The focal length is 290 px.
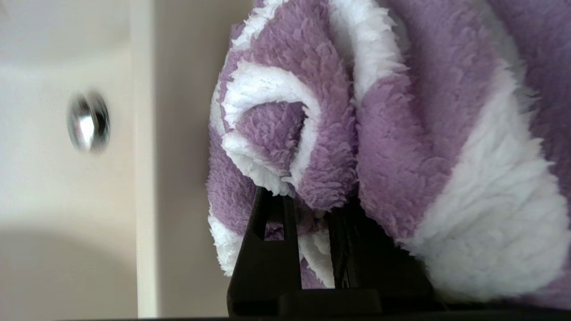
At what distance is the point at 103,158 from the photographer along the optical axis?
0.901ft

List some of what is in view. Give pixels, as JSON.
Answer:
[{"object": "towel", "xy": [401, 134]}]
